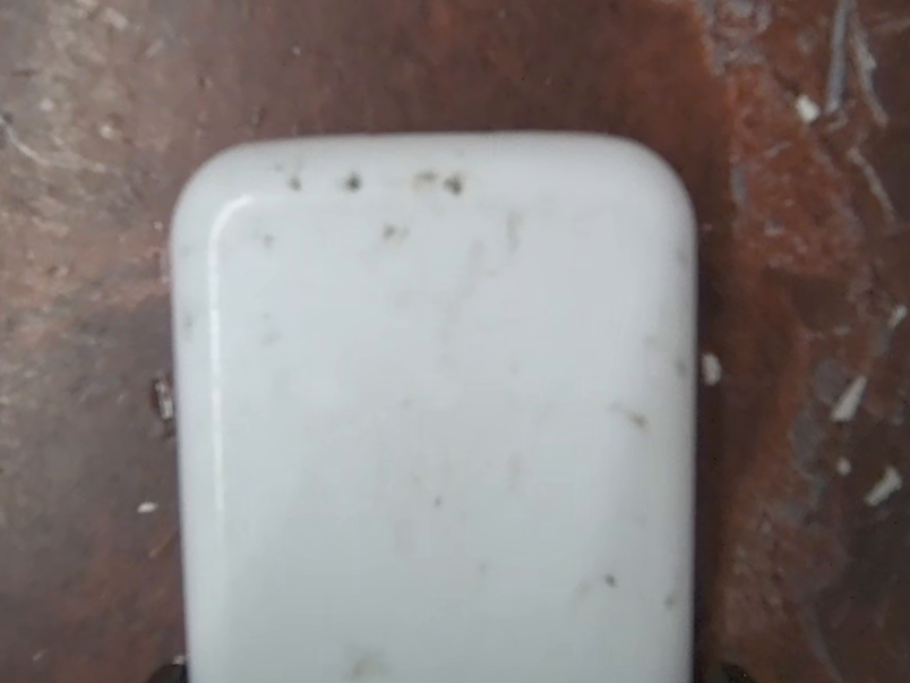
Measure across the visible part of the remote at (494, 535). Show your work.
Real span ≈ 5.2 cm
Edge pixels: (182, 535), (693, 535)
Span in the image = 693 - 182 = 511 px
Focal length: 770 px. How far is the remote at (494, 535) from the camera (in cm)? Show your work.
Distance = focal length × real span / span in the image = 770 × 5.2 / 511 = 7.8 cm
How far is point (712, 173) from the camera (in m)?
0.09
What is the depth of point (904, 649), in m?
0.10
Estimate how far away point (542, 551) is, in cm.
7.7
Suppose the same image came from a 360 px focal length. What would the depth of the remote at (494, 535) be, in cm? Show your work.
Distance = focal length × real span / span in the image = 360 × 5.2 / 511 = 3.7 cm
